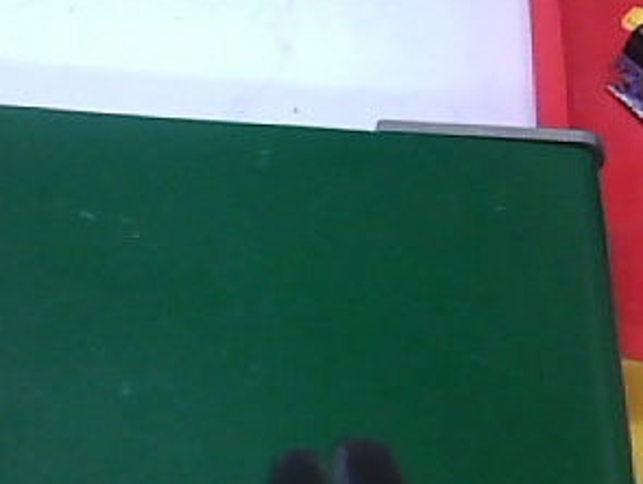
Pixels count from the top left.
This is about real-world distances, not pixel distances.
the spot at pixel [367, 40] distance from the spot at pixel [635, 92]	11.6 cm
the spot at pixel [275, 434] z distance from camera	30.8 cm
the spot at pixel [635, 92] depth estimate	44.8 cm
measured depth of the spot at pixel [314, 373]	31.8 cm
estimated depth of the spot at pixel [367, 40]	47.2 cm
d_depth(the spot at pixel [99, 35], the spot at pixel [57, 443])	16.1 cm
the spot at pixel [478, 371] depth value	32.2 cm
